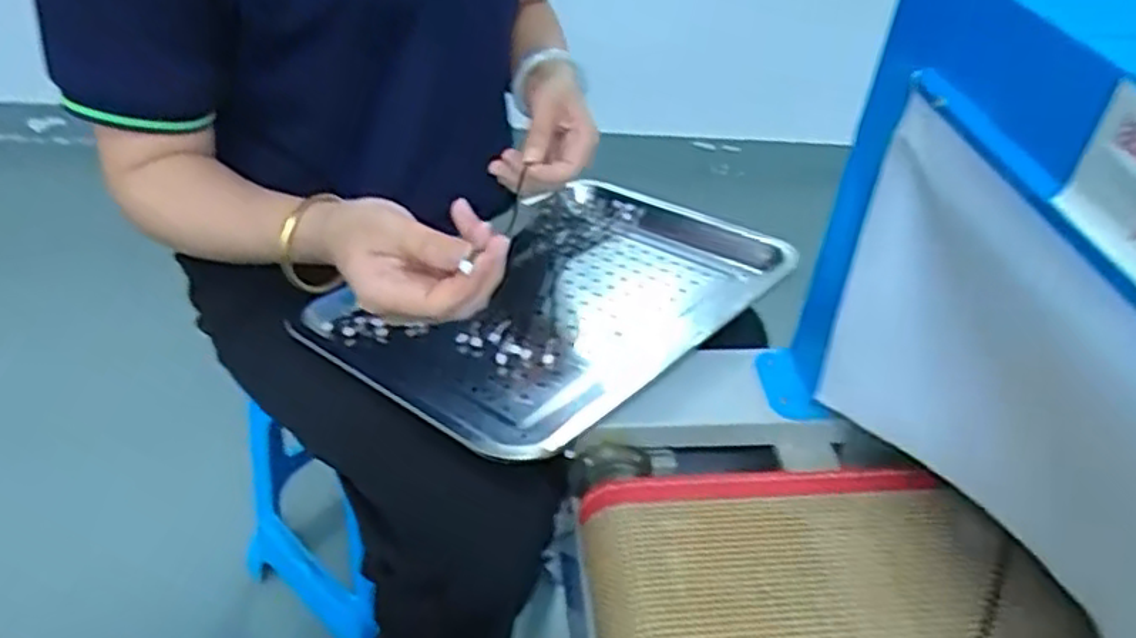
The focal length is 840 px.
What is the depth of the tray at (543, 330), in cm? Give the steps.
Endpoints: (287, 327), (795, 250)
True size ≈ 45.7 cm
Size in the image = √((795 − 287)² + (327 − 250)²) = 514 px
Distance = focal length × true size ÷ size in the image = 840 × 45.7 ÷ 514 = 74.7 cm
